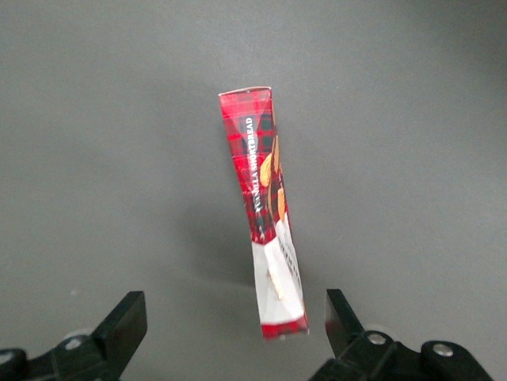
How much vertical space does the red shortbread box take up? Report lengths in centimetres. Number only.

11.3

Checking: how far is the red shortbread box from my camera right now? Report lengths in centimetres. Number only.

23.7

